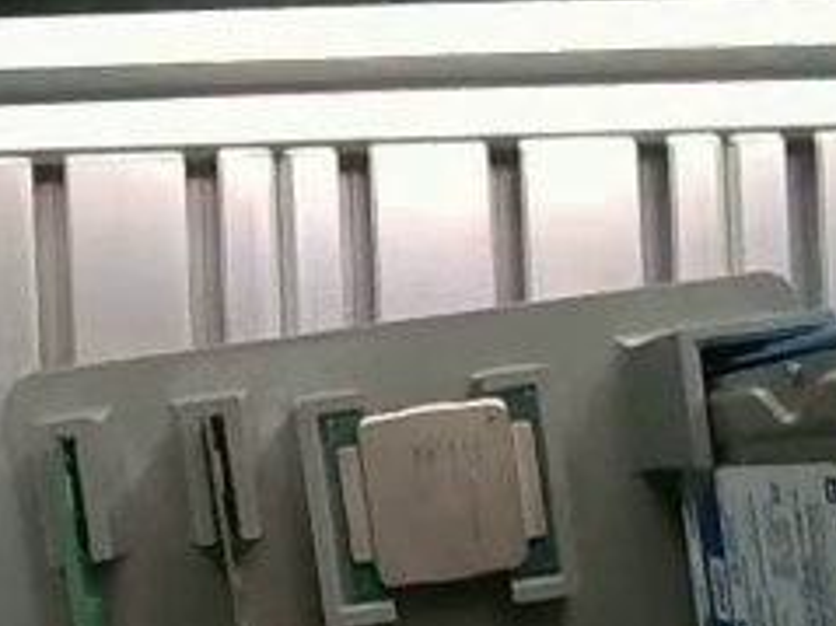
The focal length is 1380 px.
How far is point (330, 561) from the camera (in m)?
0.344
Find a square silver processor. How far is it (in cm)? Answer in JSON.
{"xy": [435, 466], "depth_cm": 34.2}
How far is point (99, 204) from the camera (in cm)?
36.0
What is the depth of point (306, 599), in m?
0.353
